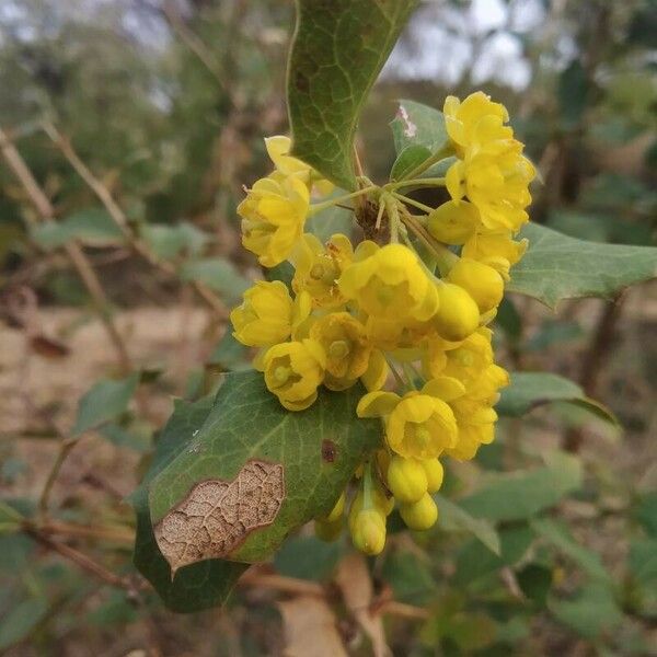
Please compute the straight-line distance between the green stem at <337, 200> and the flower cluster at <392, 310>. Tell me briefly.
Straight line: 1.7cm.
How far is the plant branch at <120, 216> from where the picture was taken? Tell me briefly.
It's about 25.4cm away.
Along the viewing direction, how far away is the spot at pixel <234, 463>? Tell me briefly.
Maybe 12.3cm.
